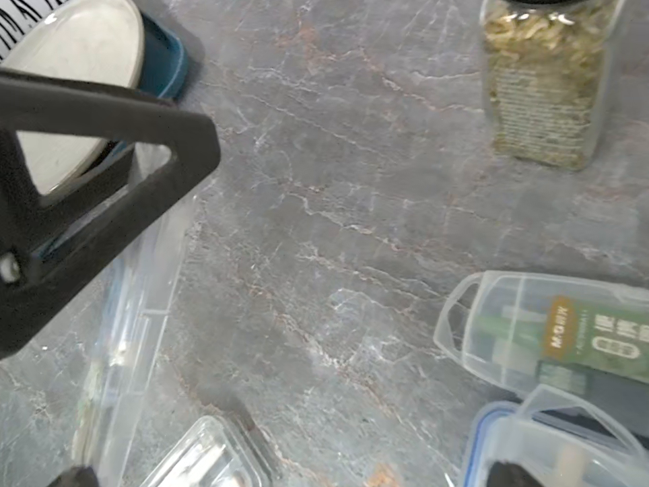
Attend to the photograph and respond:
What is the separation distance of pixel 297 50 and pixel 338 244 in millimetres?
139

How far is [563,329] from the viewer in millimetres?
173

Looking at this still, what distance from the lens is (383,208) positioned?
23.7 centimetres

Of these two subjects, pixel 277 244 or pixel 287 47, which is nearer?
pixel 277 244

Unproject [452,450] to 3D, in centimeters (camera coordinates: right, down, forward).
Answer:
(5.1, 7.8, 18.9)

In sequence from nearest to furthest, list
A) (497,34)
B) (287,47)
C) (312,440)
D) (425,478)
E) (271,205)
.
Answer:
(497,34) < (425,478) < (312,440) < (271,205) < (287,47)

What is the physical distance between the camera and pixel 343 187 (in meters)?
0.25

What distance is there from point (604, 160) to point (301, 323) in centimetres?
15.5

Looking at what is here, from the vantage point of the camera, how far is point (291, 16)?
31.4 centimetres

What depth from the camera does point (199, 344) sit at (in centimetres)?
25.1

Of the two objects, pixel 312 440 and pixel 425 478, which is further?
pixel 312 440

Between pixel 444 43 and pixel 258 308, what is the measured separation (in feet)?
0.57

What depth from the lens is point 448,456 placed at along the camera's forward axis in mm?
189

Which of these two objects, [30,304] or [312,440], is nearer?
[30,304]

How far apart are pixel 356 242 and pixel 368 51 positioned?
0.12 metres

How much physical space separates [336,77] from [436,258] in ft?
0.42

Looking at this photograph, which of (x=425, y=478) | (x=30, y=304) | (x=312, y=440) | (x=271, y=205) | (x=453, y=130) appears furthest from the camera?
(x=271, y=205)

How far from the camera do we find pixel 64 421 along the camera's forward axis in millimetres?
268

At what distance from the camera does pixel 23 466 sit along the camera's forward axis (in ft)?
0.88

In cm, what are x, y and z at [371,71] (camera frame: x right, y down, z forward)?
(2.7, -9.6, 27.0)

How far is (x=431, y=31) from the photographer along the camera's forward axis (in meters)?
0.26

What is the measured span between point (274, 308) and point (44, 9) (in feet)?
1.48

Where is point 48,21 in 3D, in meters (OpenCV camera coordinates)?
(-0.255, -0.191, 0.394)
